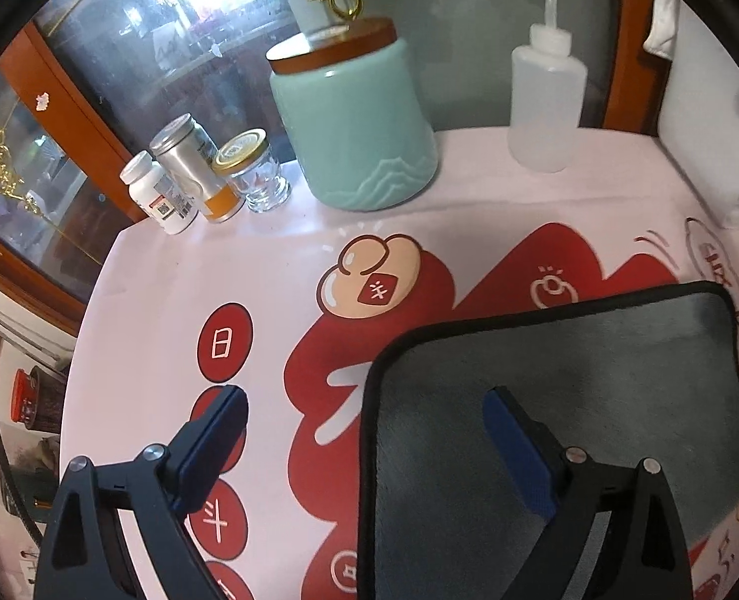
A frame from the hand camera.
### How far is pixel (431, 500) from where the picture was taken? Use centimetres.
Approximately 13.3 centimetres

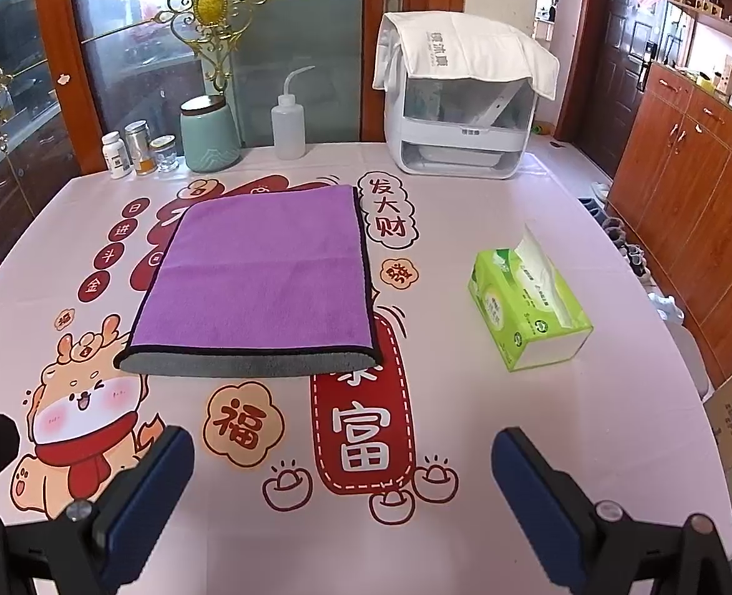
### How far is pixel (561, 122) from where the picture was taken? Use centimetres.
Approximately 275.4 centimetres

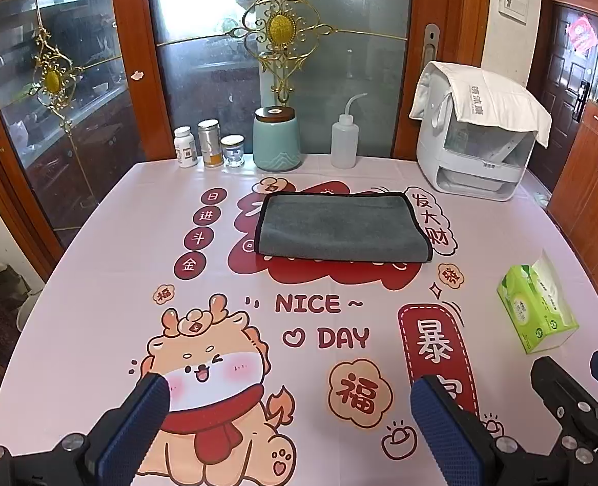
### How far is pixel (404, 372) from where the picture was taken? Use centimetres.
Approximately 36.3 centimetres

